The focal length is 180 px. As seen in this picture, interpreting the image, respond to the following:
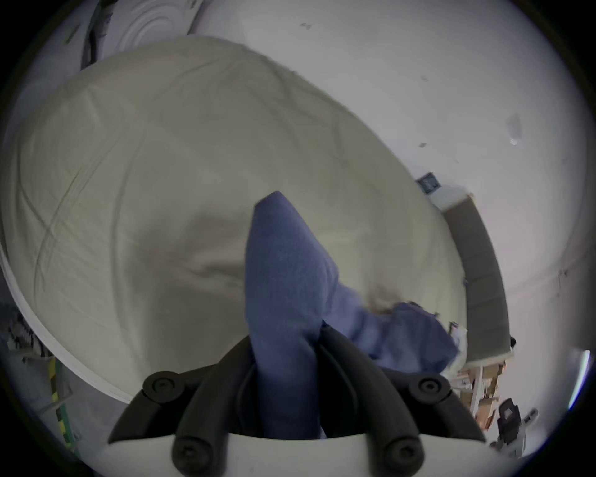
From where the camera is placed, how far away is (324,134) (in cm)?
41.0

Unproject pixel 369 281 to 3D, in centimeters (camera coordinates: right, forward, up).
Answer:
(12.5, 28.9, -7.4)

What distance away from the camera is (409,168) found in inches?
39.72

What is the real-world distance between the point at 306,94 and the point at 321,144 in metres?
0.333

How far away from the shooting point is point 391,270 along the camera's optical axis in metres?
0.347

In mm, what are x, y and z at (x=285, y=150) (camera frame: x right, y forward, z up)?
(-23, 289, 159)

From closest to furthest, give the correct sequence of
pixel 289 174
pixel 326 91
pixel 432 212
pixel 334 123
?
pixel 289 174 → pixel 334 123 → pixel 326 91 → pixel 432 212

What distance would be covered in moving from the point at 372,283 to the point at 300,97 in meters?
0.570

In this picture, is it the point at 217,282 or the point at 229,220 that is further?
the point at 229,220

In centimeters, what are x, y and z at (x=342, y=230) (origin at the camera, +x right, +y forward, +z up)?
(7.6, 29.4, 1.4)

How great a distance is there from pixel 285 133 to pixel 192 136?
18.2 centimetres

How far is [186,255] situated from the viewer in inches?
6.08

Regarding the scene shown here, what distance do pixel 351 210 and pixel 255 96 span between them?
1.112 feet

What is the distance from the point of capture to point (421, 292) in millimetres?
410

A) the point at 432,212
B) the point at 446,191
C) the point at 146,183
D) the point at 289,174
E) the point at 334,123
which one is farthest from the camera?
the point at 446,191

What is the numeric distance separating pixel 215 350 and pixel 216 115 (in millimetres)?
336

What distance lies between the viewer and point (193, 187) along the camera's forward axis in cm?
17.9

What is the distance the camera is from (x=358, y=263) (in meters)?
0.289

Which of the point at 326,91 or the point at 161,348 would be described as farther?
the point at 326,91

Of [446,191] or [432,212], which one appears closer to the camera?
[432,212]

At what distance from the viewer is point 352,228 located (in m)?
0.313

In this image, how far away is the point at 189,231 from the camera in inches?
6.43

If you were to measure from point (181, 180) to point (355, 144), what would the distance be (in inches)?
21.40
